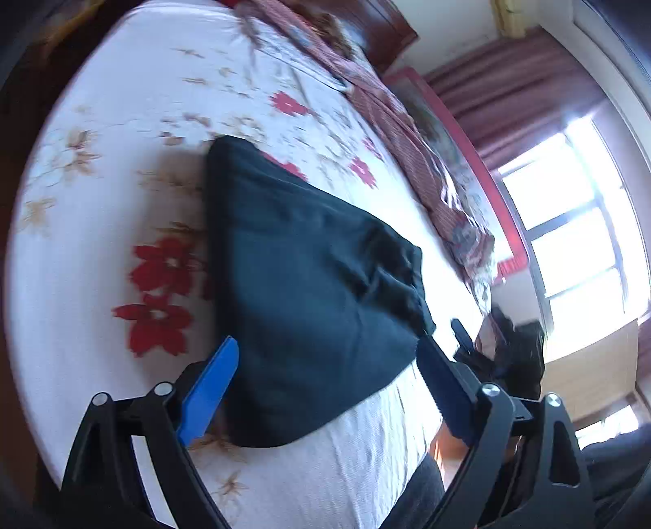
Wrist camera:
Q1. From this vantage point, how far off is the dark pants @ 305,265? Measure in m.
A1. About 0.215 m

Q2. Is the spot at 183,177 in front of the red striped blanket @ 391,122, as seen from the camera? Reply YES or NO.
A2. YES

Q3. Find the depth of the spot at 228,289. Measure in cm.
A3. About 14.9 cm

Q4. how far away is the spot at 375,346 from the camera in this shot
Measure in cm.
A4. About 23.9 cm

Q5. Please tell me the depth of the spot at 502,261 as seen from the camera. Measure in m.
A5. About 1.297 m

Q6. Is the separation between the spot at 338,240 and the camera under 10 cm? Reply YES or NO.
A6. NO

